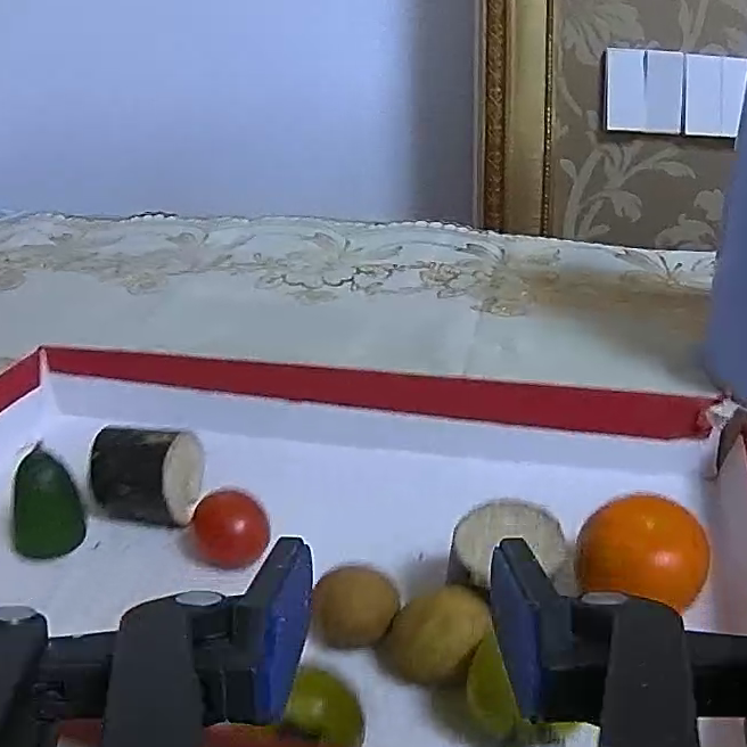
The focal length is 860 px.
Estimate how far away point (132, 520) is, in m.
0.310
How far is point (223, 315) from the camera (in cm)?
51.4
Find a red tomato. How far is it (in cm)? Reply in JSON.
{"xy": [230, 528], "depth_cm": 28.0}
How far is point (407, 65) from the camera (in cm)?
95.2
